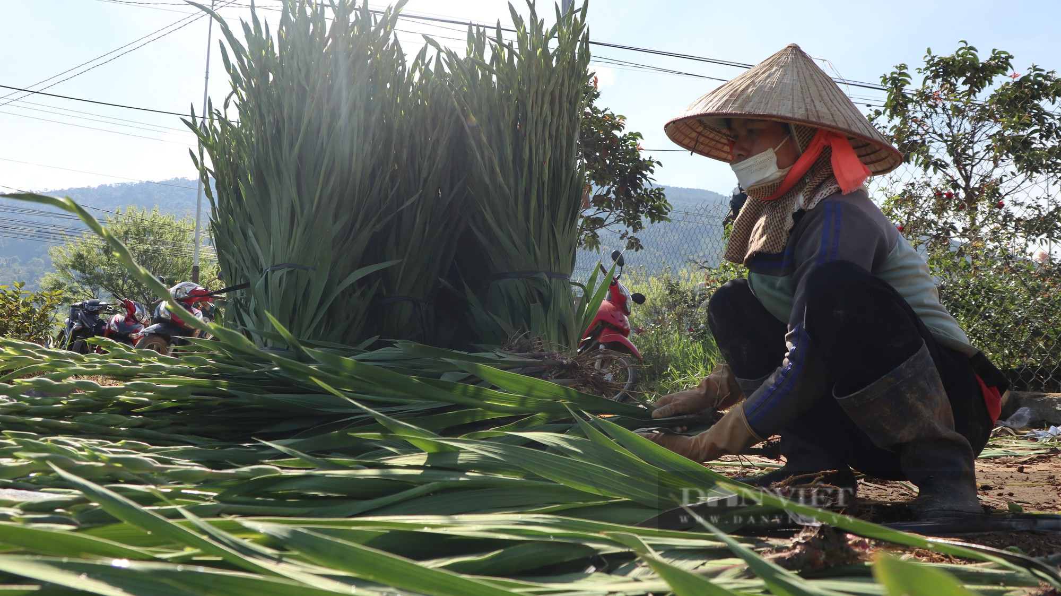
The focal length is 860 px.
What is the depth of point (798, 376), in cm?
141.3
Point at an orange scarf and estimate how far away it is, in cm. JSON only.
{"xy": [838, 160], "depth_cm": 154.9}
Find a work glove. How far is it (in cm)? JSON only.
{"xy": [711, 438], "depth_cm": 146.8}
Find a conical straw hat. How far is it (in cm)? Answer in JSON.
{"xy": [780, 103], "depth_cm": 156.5}
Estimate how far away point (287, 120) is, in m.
2.158
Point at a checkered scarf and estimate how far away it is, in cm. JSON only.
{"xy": [779, 210], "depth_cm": 163.7}
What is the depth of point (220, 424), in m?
1.542
